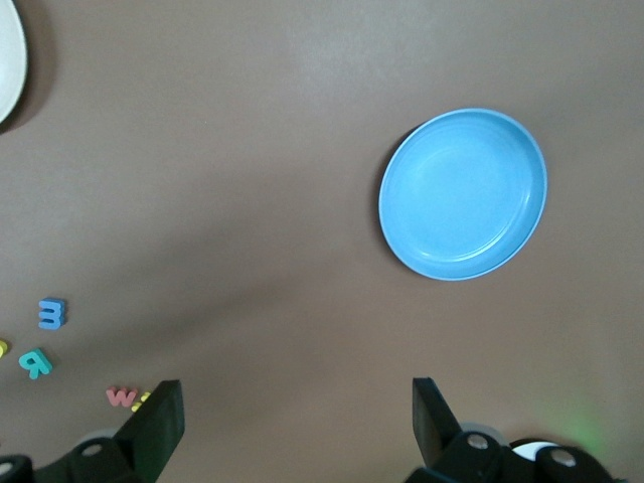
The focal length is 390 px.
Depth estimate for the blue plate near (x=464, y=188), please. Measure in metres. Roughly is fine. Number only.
0.46
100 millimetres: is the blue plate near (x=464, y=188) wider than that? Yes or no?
yes
